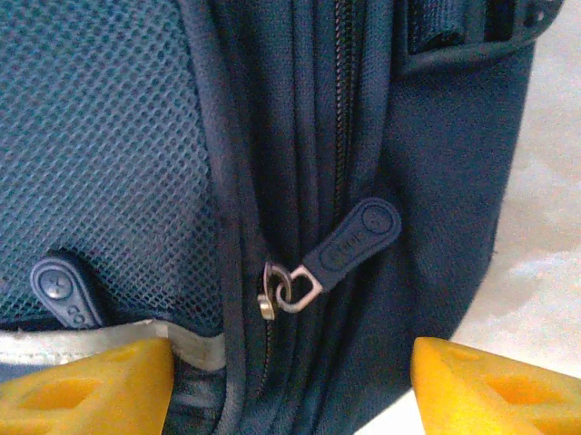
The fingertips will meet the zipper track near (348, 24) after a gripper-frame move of 0.5 inches right, 3.1 inches up and 0.9 inches forward.
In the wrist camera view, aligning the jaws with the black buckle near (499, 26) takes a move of 1.8 inches right and 3.0 inches up.
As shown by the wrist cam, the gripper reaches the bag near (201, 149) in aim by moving up.
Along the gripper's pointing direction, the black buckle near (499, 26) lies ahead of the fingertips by 0.9 inches.
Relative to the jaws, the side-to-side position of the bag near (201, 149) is 0.7 inches left.
